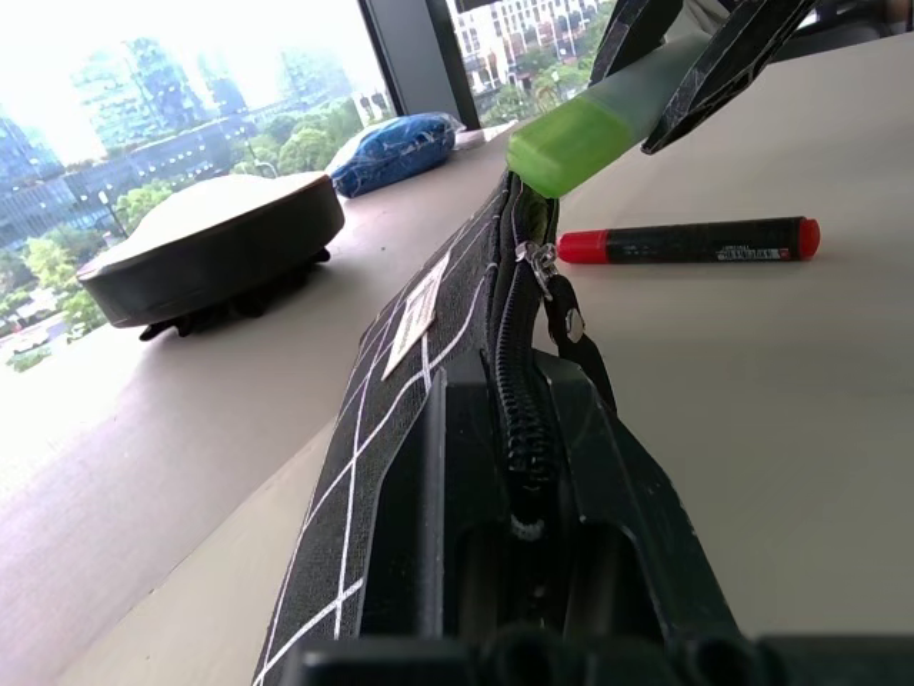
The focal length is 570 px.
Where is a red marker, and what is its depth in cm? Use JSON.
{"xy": [789, 239], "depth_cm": 22.3}
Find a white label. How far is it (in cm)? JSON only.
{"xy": [417, 317], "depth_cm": 15.9}
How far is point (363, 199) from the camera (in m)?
0.625
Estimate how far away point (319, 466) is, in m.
0.223
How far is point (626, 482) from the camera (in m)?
0.065
